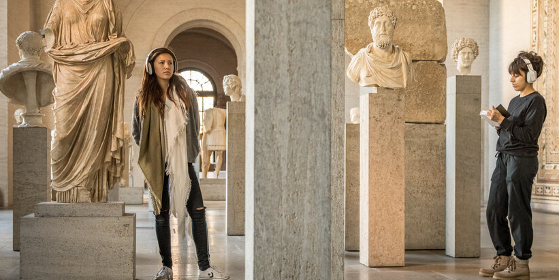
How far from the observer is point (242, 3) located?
62.4 ft

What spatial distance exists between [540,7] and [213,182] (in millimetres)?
8914

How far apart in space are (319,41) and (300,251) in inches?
34.7

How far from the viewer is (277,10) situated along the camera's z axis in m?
2.36

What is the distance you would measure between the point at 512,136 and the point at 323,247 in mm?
3290

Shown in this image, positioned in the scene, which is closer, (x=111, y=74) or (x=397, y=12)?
(x=111, y=74)

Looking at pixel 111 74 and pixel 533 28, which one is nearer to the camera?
pixel 111 74

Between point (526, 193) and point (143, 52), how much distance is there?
15121 mm

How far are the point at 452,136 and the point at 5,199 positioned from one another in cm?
1056

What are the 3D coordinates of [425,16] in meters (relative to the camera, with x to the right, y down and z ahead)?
(1.96, -1.66, 7.60)

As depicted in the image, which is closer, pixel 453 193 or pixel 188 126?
pixel 188 126

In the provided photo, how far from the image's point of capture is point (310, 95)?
2360mm

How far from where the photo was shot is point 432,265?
19.0 ft

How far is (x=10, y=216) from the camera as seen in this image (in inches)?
409

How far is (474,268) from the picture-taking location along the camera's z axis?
5.60 meters

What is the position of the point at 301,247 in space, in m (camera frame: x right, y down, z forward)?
(0.09, 0.45, 2.36)

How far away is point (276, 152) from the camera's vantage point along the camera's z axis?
2.34m

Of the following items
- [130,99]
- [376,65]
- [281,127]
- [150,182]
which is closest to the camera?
[281,127]

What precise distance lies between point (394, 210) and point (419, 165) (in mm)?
1494

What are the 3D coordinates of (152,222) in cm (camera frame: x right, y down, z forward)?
(-210, 136, 941)

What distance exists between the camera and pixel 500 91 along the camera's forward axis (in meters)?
14.0

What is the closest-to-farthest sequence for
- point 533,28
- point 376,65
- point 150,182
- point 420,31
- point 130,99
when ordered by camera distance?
point 150,182
point 376,65
point 420,31
point 533,28
point 130,99

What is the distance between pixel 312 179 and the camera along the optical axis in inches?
92.9
